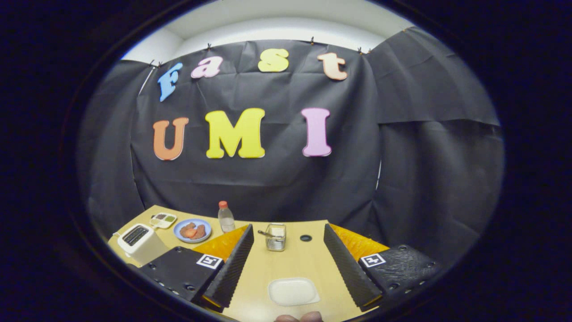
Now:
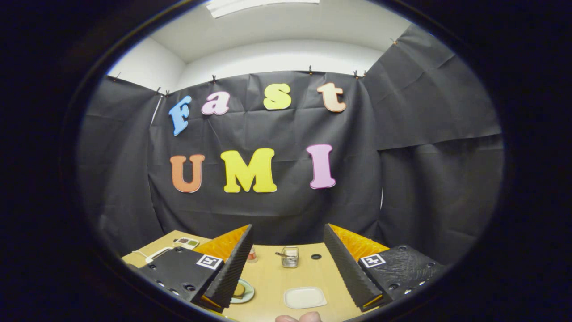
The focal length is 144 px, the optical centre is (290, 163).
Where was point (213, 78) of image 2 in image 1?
[208, 45]
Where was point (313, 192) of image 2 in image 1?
[306, 160]
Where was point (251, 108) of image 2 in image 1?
[244, 69]
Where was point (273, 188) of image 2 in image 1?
[261, 154]
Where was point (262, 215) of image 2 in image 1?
[247, 185]
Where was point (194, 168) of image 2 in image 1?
[177, 133]
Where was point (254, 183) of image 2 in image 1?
[240, 147]
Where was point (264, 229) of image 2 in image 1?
[248, 201]
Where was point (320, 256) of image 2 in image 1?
[310, 238]
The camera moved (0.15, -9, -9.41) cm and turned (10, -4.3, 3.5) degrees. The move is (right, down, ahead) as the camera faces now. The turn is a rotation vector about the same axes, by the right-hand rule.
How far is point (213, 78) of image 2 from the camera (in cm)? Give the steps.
In image 1: (208, 45)
Lens distortion: too large to triangulate
Depth by eye ≈ 89.9 cm
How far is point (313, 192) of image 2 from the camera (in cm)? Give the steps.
In image 1: (306, 160)
Lens distortion: small
Without the rotation = (306, 160) rotated by (-10, 4.3, -3.5) degrees = (318, 184)
Disparity in y = 184 - 192 = -8 px, too small to triangulate
Depth by eye ≈ 87.5 cm
